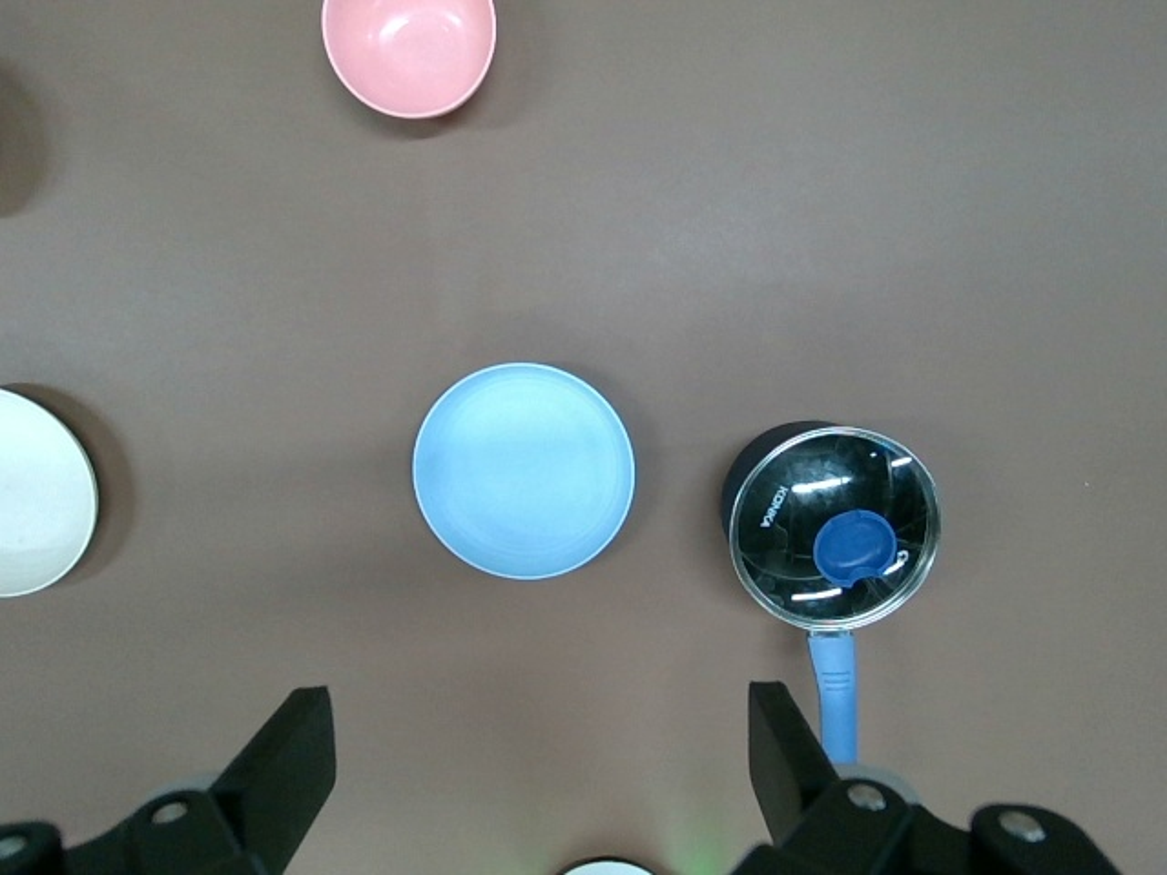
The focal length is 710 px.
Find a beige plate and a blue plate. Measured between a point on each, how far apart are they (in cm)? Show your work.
Beige plate: pixel (37, 493), depth ≈ 63.2 cm
Blue plate: pixel (524, 471), depth ≈ 65.2 cm
Gap in the image plane ≈ 44.0 cm
Depth gap = 65.2 - 63.2 = 2.0 cm
Total distance = √(gap in the image plane² + depth gap²) = √(44.0² + 2.0²) = 44.0 cm
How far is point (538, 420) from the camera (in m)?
0.644
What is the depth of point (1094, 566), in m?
0.657
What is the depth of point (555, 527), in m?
0.657
